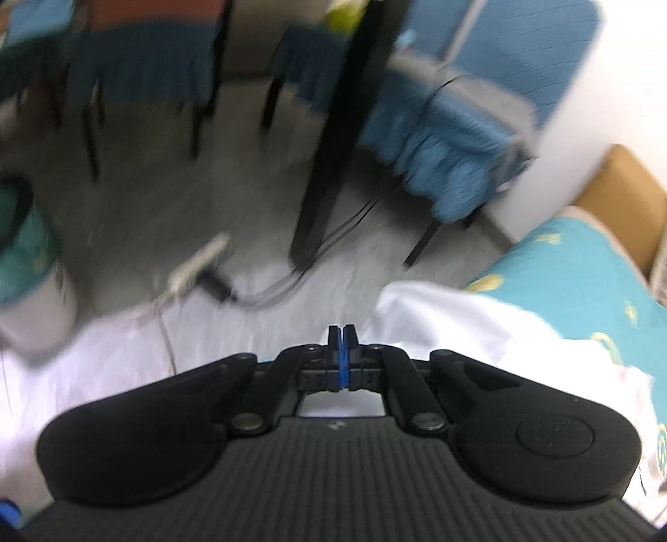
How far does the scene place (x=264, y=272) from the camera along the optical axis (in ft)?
2.177

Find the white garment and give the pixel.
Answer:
(458, 329)

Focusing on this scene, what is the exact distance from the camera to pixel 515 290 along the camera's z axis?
0.273m

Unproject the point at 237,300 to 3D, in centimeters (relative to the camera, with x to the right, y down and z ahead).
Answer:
(-20.6, 8.5, 60.4)

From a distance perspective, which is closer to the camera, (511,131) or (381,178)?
(511,131)

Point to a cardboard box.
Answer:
[625, 188]

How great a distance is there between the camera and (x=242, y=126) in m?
1.009

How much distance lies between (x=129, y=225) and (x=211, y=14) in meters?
0.549

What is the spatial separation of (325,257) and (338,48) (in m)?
0.540

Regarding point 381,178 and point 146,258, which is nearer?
point 146,258

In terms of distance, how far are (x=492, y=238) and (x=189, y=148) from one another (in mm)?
1060

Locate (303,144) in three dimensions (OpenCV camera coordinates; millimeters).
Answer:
(-126, -398, 1028)

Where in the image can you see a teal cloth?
(584, 275)

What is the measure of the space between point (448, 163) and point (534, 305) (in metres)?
0.443

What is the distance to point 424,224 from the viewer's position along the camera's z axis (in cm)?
91.6

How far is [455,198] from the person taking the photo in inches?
25.19

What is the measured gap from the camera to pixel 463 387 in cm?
6.9

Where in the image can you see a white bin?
(29, 270)

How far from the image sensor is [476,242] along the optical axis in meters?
0.948

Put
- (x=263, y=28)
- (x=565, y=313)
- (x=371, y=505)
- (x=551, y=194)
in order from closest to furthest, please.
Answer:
(x=371, y=505) < (x=565, y=313) < (x=551, y=194) < (x=263, y=28)

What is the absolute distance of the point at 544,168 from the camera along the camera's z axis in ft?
2.573
